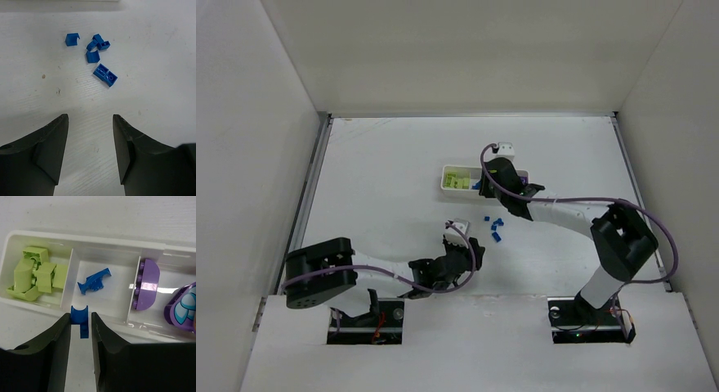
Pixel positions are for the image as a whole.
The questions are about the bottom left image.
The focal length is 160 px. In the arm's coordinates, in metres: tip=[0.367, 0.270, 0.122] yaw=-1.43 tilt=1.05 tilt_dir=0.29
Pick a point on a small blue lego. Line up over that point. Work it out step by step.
Small blue lego: pixel (79, 318)
Spot straight below the gripper: (80, 316)
Gap right in the picture ≈ 0.000 m
Gap up in the picture ≈ -0.002 m
Picture right, in the arm's axes = (cos(yaw), sin(yaw)) = (cos(-1.43), sin(-1.43)) = (0.140, -0.990)
Picture up, in the arm's axes = (-sin(yaw), cos(yaw)) = (0.990, 0.140)
Move = gap right × picture right + gap up × picture up = 0.000 × (0.140, -0.990) + (-0.002) × (0.990, 0.140) = (-0.002, 0.000) m
New position = tip + move = (0.367, 0.270) + (-0.002, 0.000) = (0.365, 0.270) m
Distance to move = √((-0.002)² + 0.000²) = 0.002 m
Lined up before moving (within 0.02 m)? 0.002 < 0.02, so yes
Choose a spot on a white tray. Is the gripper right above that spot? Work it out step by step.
White tray: pixel (98, 245)
Spot straight below the gripper: (80, 316)
Gap right in the picture ≈ 0.013 m
Gap up in the picture ≈ 0.083 m
Picture right, in the arm's axes = (cos(yaw), sin(yaw)) = (cos(-1.43), sin(-1.43)) = (0.140, -0.990)
Picture up, in the arm's axes = (-sin(yaw), cos(yaw)) = (0.990, 0.140)
Move = gap right × picture right + gap up × picture up = 0.013 × (0.140, -0.990) + 0.083 × (0.990, 0.140) = (0.084, -0.001) m
New position = tip + move = (0.367, 0.270) + (0.084, -0.001) = (0.451, 0.269) m
Distance to move = √(0.084² + (-0.001)²) = 0.084 m
Lined up (within 0.02 m)? 0.084 ≥ 0.02, so no
